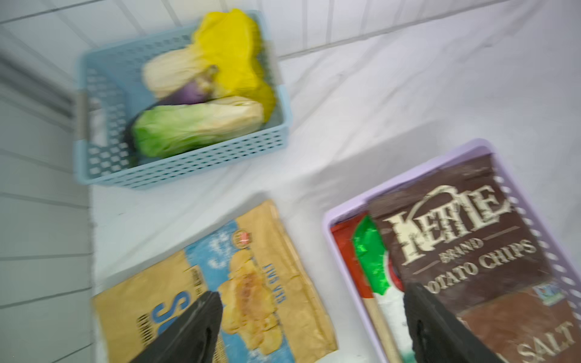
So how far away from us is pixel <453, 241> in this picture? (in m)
0.24 m.
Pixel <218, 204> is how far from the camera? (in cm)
Roughly 33 cm from the viewpoint.
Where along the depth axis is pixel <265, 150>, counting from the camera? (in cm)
It's roughly 33 cm from the lens.
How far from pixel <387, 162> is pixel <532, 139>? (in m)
0.27 m
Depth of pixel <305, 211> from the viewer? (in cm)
I'd say 33 cm.
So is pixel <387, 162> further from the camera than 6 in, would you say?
yes
